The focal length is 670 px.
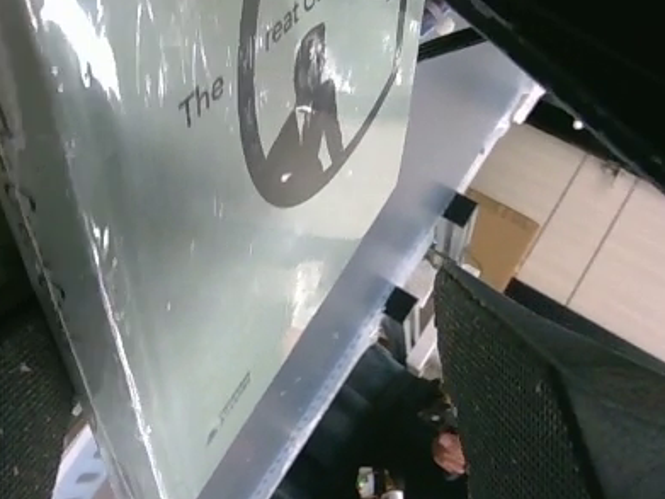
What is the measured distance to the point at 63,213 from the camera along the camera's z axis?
0.306 feet

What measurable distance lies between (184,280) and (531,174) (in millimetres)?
3190

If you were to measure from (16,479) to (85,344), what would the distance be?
0.97 inches

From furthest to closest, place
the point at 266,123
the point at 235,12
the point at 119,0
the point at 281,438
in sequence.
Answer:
the point at 281,438 > the point at 266,123 > the point at 235,12 > the point at 119,0

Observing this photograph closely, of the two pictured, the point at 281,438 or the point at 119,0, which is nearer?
the point at 119,0

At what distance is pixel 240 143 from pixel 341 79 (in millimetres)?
45

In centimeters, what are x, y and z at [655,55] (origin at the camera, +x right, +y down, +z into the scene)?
(3.7, -2.3, 7.9)

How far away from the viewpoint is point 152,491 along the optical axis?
157 millimetres

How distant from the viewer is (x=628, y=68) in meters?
0.08

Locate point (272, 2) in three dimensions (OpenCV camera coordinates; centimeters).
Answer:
(-1.1, -4.4, 11.6)

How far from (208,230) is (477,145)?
0.56 metres

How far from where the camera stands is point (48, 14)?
0.236 feet

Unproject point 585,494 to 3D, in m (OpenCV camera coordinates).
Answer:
(0.028, 0.027, 0.079)

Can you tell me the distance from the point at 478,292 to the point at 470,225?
23.05 inches

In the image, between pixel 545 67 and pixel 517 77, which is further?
pixel 517 77

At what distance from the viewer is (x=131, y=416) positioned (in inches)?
5.25

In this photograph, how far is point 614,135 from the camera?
0.08m

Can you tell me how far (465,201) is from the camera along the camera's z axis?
2.210 feet

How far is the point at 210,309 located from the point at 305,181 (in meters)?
0.04

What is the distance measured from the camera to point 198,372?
15.1 centimetres

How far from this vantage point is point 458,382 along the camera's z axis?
0.415ft

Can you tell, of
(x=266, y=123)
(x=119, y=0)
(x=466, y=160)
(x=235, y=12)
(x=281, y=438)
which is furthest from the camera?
(x=466, y=160)

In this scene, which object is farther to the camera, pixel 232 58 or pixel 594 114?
pixel 232 58
